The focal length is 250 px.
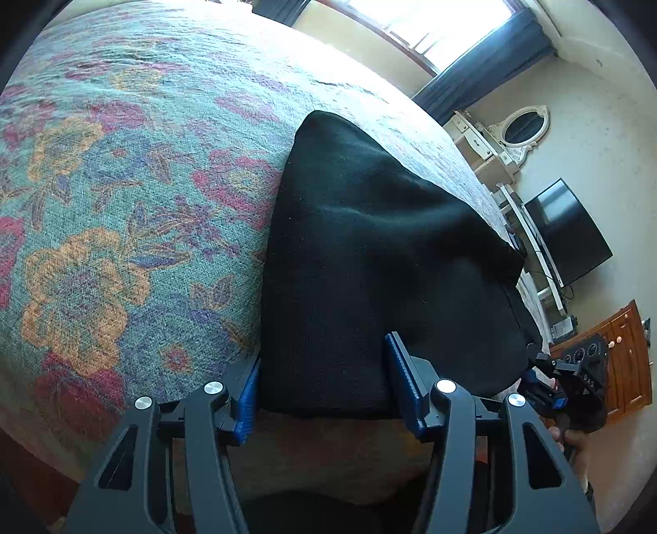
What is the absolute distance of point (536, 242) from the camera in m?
1.480

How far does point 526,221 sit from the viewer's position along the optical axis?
5.304ft

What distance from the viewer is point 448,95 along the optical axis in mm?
2246

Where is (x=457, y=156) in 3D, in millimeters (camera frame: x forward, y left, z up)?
(1026, -629, 585)

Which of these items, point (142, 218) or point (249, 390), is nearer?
point (249, 390)

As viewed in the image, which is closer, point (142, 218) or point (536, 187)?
point (142, 218)

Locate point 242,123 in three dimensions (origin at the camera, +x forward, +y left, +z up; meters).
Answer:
(0.203, 0.084, 0.148)

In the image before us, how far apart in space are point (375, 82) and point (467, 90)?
2.473 metres

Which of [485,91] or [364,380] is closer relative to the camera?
[364,380]

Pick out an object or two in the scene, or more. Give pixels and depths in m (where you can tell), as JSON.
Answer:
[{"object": "oval mirror", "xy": [522, 127]}, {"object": "floral bedspread", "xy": [122, 197], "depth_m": 0.106}, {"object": "TV", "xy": [567, 230]}, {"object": "wooden cabinet", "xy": [624, 361]}]

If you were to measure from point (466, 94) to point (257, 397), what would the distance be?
355.5 centimetres

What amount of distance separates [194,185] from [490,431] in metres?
0.199

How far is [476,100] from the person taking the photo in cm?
222.6

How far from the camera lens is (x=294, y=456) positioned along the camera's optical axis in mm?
104

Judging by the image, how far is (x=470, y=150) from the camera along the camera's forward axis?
84.74 inches

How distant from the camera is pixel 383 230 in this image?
14.5 centimetres

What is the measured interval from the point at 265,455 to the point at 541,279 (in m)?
2.072

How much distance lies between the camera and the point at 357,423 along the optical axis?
13.3 cm
